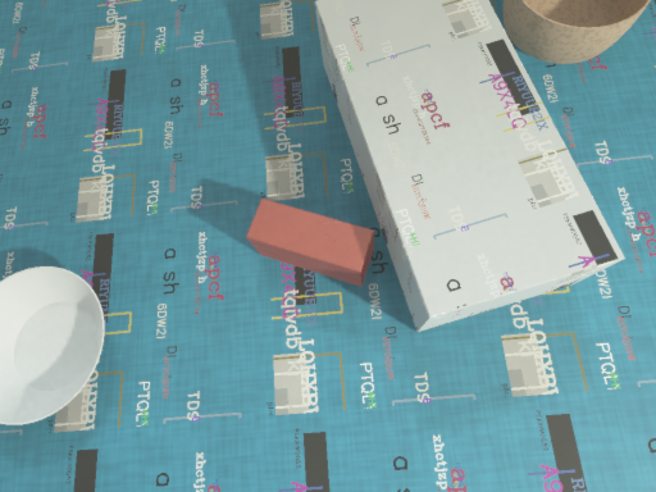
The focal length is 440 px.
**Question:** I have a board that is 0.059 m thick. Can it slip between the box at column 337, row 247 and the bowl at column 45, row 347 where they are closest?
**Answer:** Yes

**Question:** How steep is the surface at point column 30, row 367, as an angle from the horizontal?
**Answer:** Around 0 degrees

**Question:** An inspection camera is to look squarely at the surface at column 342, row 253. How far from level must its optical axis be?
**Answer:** Around 90 degrees

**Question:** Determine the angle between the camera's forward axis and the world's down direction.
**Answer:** Around 18 degrees

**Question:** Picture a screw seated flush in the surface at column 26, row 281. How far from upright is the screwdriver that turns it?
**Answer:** Around 55 degrees

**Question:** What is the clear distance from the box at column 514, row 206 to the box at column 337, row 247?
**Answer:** Around 0.010 m

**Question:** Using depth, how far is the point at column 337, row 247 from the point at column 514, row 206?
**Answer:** Around 0.109 m

